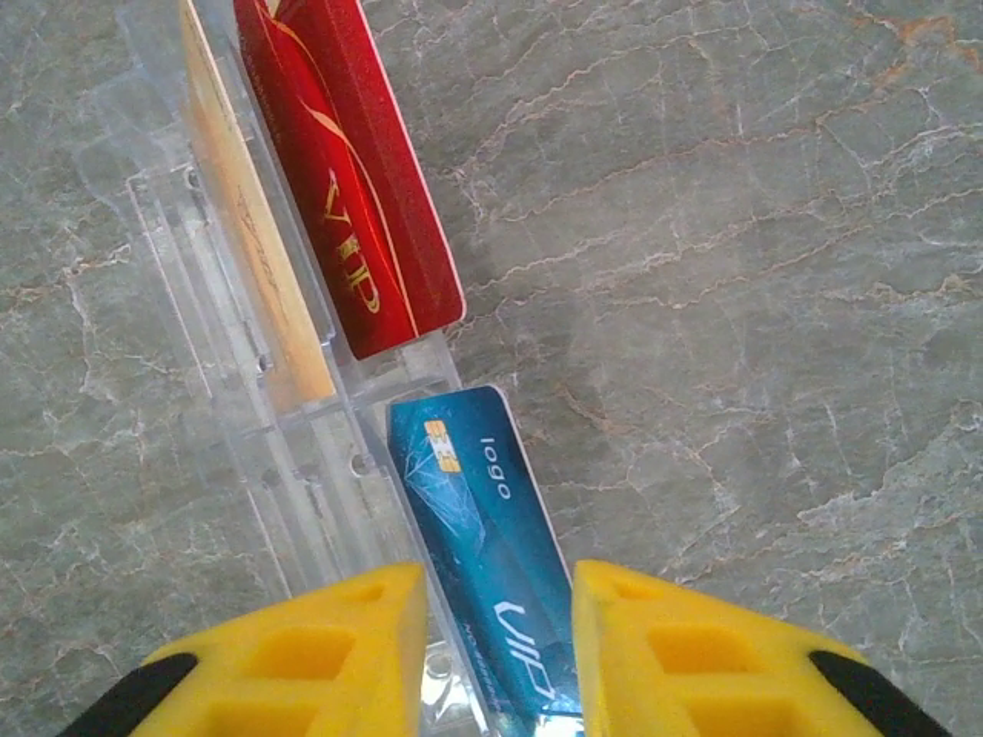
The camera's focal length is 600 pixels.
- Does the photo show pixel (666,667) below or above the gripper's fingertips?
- Below.
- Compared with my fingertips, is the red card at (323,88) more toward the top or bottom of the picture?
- Top.
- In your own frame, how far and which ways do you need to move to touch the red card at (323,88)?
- Left 3.0 cm; up 7.0 cm; forward 4.5 cm.
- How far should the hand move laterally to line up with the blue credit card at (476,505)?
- Left 0.4 cm.
